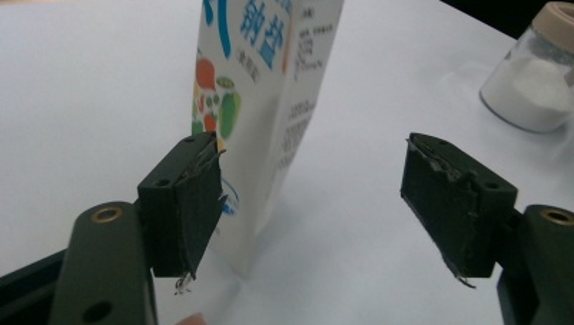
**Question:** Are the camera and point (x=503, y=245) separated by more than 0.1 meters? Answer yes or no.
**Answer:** no

